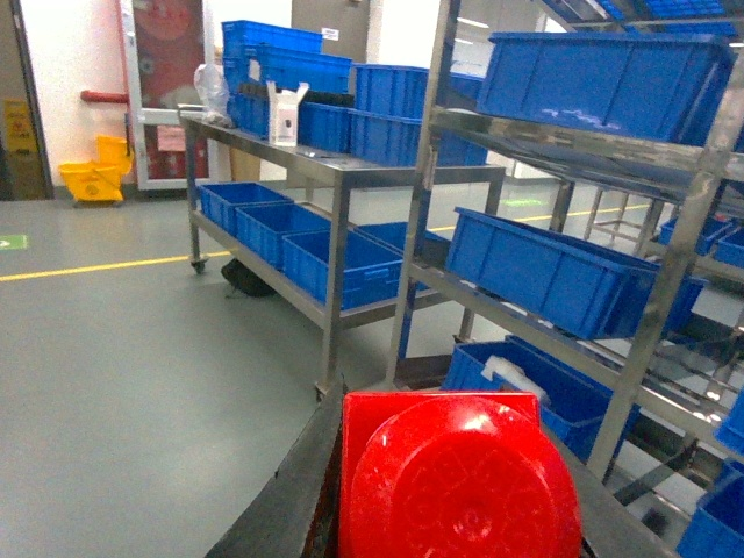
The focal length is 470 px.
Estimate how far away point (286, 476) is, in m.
0.07
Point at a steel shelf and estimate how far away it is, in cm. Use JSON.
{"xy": [698, 221], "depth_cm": 74.4}
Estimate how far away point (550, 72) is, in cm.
97.2
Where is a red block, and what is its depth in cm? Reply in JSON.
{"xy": [459, 483], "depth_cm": 6.3}
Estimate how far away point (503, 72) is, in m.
1.06
